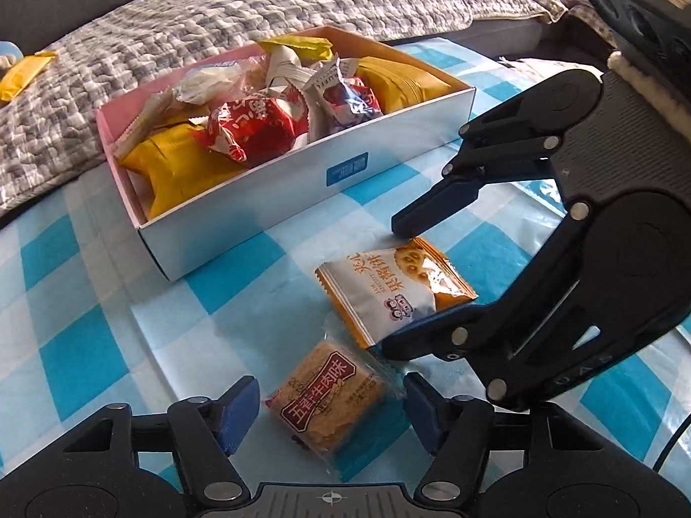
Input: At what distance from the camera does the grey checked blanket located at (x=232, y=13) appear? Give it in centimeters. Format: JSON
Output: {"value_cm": 31.3}
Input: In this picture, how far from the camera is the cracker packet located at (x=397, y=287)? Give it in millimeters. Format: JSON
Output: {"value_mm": 175}
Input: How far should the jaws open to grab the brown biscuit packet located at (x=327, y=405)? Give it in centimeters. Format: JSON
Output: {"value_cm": 4.1}
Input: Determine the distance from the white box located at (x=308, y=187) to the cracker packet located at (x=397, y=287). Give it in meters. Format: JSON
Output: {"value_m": 0.084}
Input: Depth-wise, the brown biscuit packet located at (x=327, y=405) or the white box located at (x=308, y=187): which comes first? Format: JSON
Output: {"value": "brown biscuit packet"}
